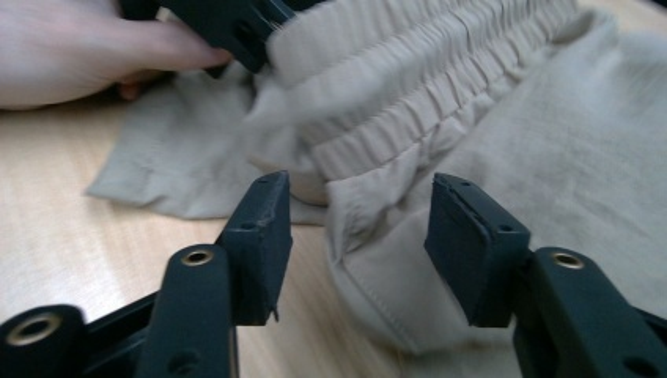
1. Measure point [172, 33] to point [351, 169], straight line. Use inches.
4.0 in.
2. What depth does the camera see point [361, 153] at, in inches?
6.1 in.
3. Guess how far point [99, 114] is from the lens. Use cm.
18.0 cm.
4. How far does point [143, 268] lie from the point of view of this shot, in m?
0.138 m.
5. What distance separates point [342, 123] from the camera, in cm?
14.8 cm.
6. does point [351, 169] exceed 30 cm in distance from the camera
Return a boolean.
False
